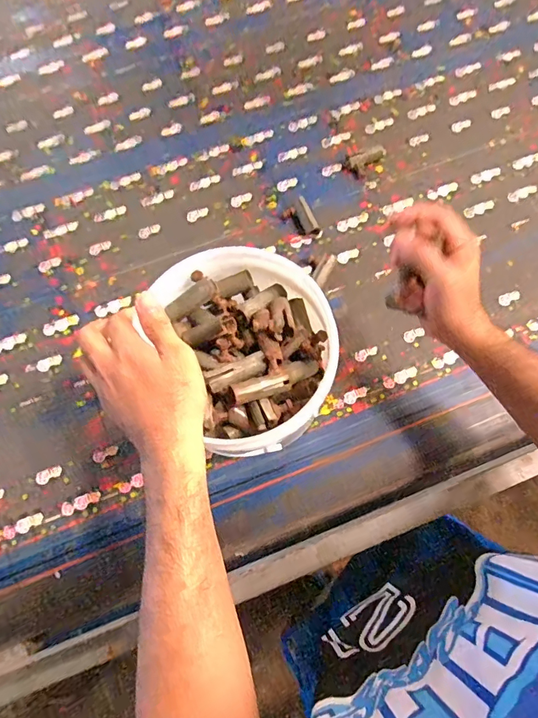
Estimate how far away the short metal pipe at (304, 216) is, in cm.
62.1
